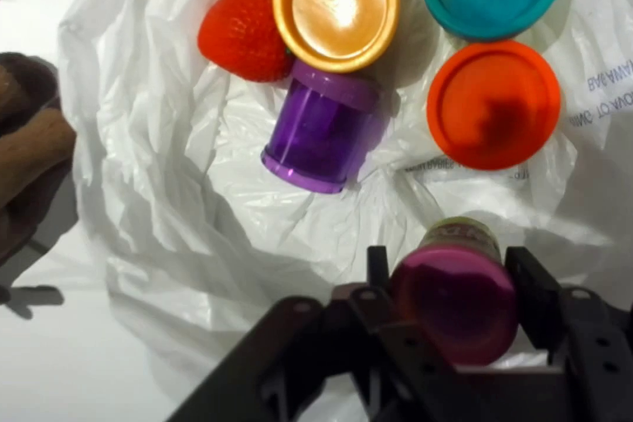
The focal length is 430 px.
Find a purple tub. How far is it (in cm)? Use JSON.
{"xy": [321, 135], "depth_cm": 20.5}
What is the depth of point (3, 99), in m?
0.238
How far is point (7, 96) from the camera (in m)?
0.240
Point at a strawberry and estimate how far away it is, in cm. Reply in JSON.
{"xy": [242, 42], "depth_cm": 19.4}
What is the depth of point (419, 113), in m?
0.226
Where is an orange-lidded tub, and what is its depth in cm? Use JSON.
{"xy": [338, 29], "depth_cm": 17.5}
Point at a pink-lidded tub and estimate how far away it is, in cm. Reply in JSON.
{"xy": [456, 305], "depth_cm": 14.8}
